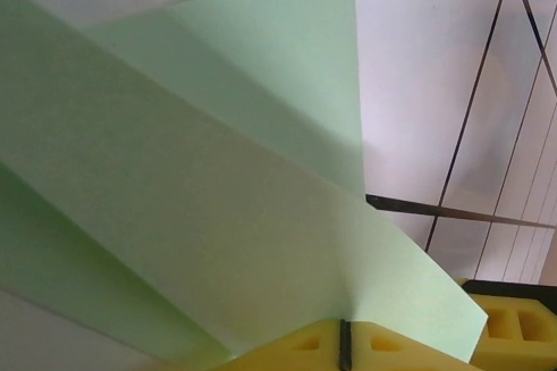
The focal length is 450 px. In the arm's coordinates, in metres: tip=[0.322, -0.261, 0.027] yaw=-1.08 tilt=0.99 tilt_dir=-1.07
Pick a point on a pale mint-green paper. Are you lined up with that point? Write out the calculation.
Pale mint-green paper: at (262, 57)
Going straight down, the gripper lands at: (280, 310)
Gap right in the picture ≈ 0.000 m
Gap up in the picture ≈ 0.057 m
Picture right, in the arm's axes = (cos(yaw), sin(yaw)) = (cos(-1.08), sin(-1.08)) = (0.471, -0.882)
Picture up, in the arm's axes = (-sin(yaw), cos(yaw)) = (0.882, 0.471)
Move = gap right * picture right + gap up * picture up = 0.000 * (0.471, -0.882) + 0.057 * (0.882, 0.471) = (0.050, 0.027) m
Goal = tip + move = (0.322, -0.261) + (0.050, 0.027) = (0.372, -0.234) m
Distance to move = sqrt(0.050^2 + 0.027^2) = 0.057 m
Lined up (within 0.02 m)? 0.057 >= 0.02, so no
